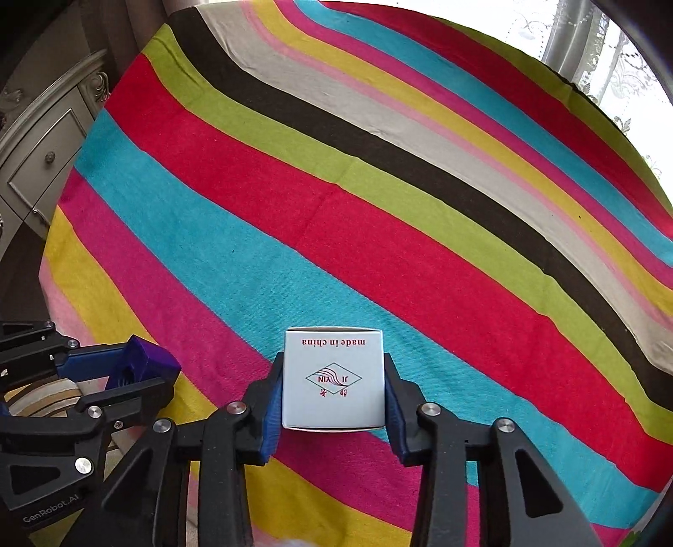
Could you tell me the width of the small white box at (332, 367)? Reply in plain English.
Width-wise, the small white box at (332, 367) comes in at 3.7 centimeters.
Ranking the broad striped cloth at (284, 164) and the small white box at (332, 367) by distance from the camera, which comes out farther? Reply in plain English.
Between the broad striped cloth at (284, 164) and the small white box at (332, 367), the object deeper in the scene is the broad striped cloth.
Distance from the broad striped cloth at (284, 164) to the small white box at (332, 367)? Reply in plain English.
The 3D distance between the small white box at (332, 367) and the broad striped cloth at (284, 164) comes to 16.5 centimeters.
